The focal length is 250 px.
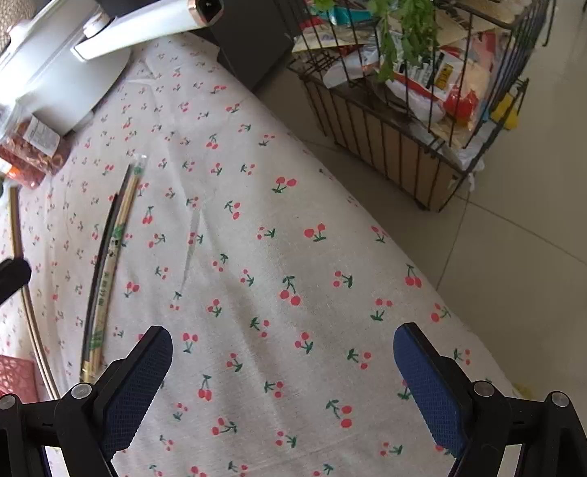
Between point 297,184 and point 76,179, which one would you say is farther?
point 76,179

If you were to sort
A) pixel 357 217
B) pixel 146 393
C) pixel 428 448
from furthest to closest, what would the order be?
pixel 357 217 > pixel 428 448 > pixel 146 393

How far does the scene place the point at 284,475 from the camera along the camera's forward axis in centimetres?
13.8

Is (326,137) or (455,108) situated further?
(326,137)

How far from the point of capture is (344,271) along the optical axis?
0.18 metres

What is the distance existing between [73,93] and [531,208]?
2.639ft

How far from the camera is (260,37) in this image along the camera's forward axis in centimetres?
59.2

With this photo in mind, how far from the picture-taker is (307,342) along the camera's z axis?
168 millimetres

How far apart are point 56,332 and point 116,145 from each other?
222 mm

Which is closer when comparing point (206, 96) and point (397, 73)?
point (397, 73)

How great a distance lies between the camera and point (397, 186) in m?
0.48

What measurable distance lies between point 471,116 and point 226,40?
0.51m

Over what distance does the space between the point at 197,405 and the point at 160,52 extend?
1.467 ft

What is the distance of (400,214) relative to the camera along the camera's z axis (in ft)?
1.69

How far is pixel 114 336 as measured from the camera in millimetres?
209

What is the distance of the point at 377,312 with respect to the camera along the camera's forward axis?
164 millimetres

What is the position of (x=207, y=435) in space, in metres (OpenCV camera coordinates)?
(-0.055, 0.129, 0.160)

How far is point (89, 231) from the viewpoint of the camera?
0.26 m

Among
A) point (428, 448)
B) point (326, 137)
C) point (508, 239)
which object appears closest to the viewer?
point (428, 448)

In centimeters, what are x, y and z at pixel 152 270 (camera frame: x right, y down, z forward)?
(-11.2, 2.6, 22.0)

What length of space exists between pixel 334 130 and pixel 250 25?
13.17 inches

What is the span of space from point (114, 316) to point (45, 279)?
0.474 ft

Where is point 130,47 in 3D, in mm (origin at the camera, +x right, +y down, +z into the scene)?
(-263, -312, 361)
